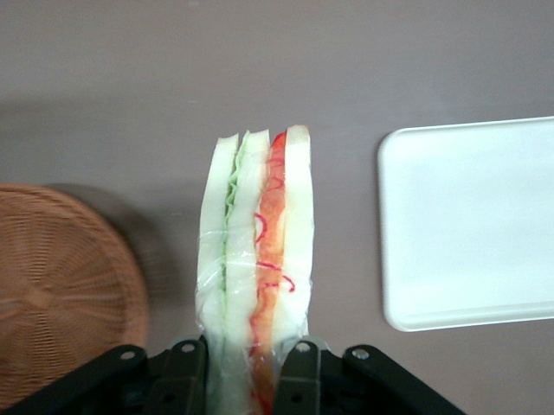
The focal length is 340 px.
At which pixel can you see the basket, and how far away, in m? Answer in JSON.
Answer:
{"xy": [61, 293], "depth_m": 0.425}

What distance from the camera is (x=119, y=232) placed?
42.9 cm

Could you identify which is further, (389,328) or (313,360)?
(389,328)

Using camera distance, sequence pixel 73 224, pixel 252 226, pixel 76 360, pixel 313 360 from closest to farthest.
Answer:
1. pixel 313 360
2. pixel 252 226
3. pixel 73 224
4. pixel 76 360

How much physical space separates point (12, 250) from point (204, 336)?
42.0 centimetres

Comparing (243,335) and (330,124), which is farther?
(330,124)

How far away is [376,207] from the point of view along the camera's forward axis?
0.432 meters

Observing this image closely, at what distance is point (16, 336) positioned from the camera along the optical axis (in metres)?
0.430

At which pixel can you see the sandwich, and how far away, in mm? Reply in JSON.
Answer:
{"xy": [256, 258], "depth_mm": 131}

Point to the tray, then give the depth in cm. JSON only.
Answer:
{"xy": [472, 221], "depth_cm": 43.5}

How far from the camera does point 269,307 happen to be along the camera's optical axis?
0.120 m

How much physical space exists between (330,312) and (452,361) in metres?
0.187

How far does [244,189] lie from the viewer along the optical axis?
15.1cm

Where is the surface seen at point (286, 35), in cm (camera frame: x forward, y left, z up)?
(40.3, -0.9, 21.2)

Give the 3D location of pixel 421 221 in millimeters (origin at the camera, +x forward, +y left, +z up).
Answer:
(434, -184, -13)

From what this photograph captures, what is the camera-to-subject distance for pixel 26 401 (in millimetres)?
90

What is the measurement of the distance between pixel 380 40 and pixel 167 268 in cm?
39.1

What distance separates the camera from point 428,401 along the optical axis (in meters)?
0.088

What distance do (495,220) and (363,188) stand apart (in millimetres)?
180

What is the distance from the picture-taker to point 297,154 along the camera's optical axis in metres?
0.158
